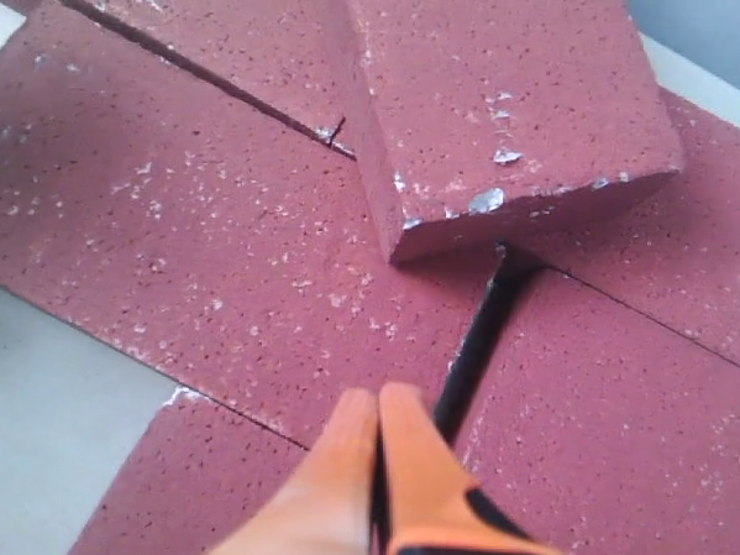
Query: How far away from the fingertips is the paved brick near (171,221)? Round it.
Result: ~17 centimetres
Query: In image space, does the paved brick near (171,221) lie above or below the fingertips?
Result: above
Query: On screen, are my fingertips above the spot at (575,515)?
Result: yes
